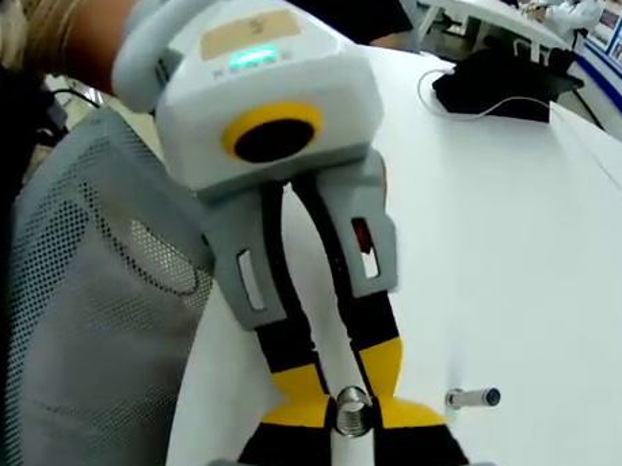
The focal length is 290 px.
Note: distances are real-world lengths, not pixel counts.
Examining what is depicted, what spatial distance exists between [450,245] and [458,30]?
3.762m

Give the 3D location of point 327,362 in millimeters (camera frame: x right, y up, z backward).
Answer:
(10, -93, -190)

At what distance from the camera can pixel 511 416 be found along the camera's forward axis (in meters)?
0.147

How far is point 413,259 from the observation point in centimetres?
22.9

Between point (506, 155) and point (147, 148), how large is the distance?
0.392 metres

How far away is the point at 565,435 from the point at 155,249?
43.3 cm

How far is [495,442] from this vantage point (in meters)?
0.138

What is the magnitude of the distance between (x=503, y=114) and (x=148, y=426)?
2.037ft

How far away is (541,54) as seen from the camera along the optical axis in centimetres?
124.2

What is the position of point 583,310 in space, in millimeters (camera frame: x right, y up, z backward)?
(272, -72, -181)

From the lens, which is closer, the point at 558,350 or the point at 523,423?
the point at 523,423

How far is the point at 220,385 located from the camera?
0.186 metres

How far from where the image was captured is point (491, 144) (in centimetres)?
31.2

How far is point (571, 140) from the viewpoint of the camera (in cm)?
33.0

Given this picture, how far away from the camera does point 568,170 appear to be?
288mm

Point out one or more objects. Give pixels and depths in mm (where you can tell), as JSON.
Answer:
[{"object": "mesh chair", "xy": [92, 309]}, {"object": "spring", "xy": [353, 408], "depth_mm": 103}]

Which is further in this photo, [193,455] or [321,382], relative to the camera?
[193,455]
